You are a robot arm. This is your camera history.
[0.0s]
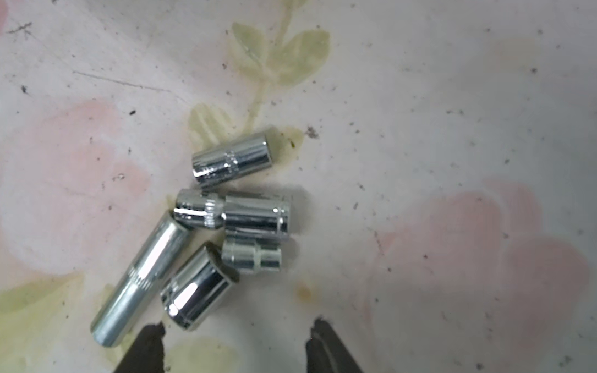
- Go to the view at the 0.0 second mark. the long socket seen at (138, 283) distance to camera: 119 mm
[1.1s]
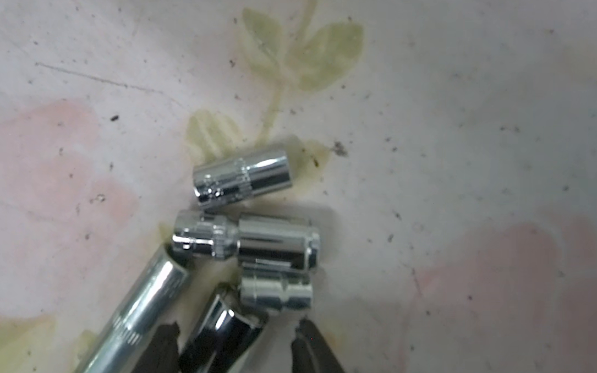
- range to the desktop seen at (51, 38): 98 mm
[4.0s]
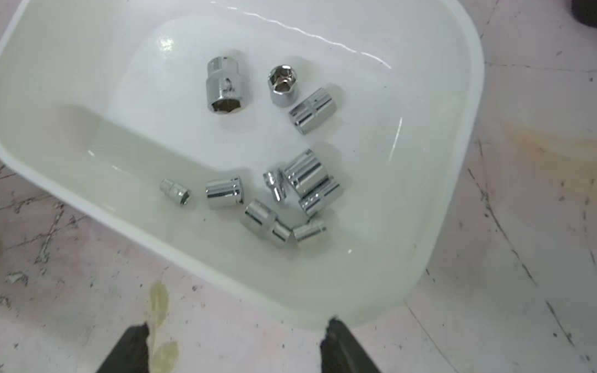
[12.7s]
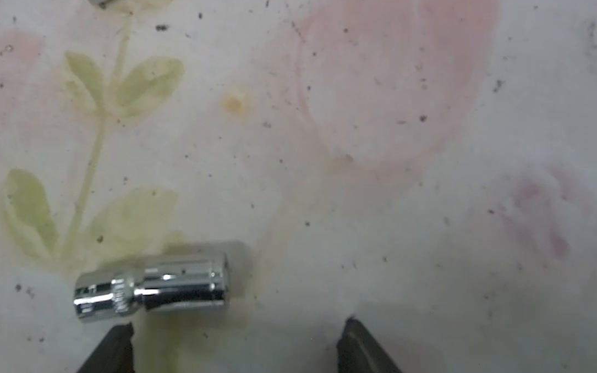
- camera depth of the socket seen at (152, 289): 99 mm
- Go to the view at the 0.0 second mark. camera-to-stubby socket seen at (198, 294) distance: 116 mm
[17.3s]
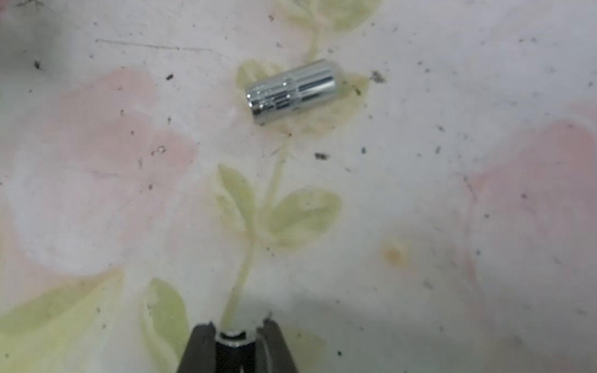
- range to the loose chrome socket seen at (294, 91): 107 mm
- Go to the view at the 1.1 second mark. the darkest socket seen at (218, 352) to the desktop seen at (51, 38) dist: 97 mm
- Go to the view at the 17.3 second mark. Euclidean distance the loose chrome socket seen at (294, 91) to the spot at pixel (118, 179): 61 mm
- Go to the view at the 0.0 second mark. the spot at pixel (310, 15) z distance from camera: 128 mm
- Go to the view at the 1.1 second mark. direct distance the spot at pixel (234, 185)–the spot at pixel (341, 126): 35 mm
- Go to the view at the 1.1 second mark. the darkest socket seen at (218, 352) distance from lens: 97 mm
